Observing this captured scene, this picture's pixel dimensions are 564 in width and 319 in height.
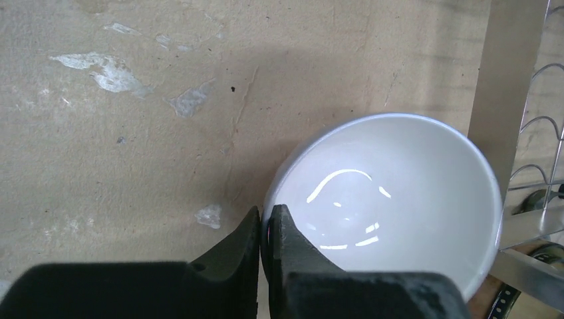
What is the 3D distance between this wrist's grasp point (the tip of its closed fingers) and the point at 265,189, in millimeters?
41

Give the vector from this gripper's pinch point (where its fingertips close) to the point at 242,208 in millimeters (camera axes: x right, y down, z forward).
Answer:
(-21, 5, 36)

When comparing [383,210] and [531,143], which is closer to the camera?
[383,210]

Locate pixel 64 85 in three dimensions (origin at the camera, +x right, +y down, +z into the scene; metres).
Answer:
(-0.105, -0.036, 0.133)

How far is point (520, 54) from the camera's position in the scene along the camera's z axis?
0.17 m

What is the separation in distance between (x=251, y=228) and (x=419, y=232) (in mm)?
108

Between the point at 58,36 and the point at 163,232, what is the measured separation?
110mm

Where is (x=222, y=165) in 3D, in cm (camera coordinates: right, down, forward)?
(-3.9, 0.2, 17.3)

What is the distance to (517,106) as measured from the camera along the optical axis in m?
0.17

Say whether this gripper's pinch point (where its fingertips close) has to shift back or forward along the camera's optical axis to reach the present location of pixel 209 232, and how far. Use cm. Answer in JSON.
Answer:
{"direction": "forward", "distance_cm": 3.1}

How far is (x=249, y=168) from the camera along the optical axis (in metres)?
0.18

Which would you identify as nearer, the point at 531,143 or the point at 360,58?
the point at 360,58

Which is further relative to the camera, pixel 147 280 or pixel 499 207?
pixel 499 207

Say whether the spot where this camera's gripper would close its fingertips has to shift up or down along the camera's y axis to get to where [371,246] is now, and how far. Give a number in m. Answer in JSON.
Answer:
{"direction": "down", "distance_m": 0.026}

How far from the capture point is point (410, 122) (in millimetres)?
135

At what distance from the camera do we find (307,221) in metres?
0.17

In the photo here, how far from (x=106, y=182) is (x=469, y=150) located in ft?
0.60

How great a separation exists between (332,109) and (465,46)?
13.7cm

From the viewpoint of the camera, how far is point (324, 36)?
0.18m

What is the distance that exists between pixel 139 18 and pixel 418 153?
0.16 m

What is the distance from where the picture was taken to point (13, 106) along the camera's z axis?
0.13 meters

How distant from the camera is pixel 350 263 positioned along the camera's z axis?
0.17m

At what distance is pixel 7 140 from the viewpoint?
12.9cm

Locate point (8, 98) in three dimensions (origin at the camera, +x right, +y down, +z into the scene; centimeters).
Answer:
(-12.4, -2.9, 12.6)

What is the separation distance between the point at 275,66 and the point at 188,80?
0.05 m

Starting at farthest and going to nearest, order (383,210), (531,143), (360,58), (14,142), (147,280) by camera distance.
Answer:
(531,143) > (360,58) > (383,210) > (14,142) > (147,280)

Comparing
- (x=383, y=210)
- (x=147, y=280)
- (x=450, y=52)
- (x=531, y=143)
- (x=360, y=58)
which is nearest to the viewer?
(x=147, y=280)
